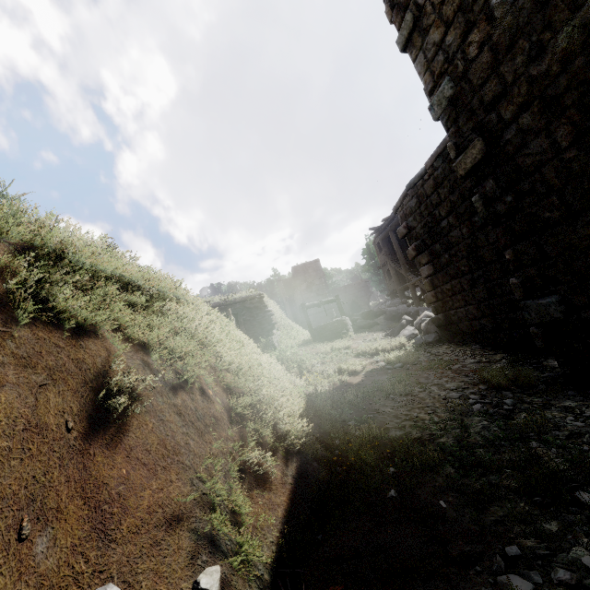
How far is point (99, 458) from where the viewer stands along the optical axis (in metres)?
1.72

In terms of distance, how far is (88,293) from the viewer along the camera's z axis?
7.95 ft

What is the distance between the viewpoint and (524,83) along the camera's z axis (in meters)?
4.09

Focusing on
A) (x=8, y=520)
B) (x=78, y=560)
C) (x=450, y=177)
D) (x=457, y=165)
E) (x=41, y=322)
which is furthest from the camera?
(x=450, y=177)

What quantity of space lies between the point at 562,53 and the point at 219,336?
5.56 meters

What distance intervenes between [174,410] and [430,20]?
290 inches

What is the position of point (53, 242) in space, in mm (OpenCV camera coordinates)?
(-1785, -384, 2176)

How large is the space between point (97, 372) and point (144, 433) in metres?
0.52

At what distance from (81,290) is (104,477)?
1.33 m

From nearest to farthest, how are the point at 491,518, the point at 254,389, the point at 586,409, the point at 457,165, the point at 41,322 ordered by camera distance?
the point at 41,322 < the point at 491,518 < the point at 254,389 < the point at 586,409 < the point at 457,165

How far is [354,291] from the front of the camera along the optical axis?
4159 cm

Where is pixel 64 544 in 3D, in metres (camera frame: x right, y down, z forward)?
(-1.08, 1.16, 1.38)

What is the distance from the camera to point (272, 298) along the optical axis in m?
59.0

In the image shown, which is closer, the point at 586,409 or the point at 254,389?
the point at 254,389

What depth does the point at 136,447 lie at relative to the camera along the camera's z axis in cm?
192

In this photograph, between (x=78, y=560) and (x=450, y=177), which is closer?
(x=78, y=560)

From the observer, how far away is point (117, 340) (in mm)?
2377

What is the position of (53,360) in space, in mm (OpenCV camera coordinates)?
(-1452, 397, 1777)

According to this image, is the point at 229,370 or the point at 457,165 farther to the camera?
the point at 457,165

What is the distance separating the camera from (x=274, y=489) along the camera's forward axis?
8.70 ft

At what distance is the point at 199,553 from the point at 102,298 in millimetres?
1951

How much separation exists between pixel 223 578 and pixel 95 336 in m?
1.80

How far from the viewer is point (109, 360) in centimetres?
215
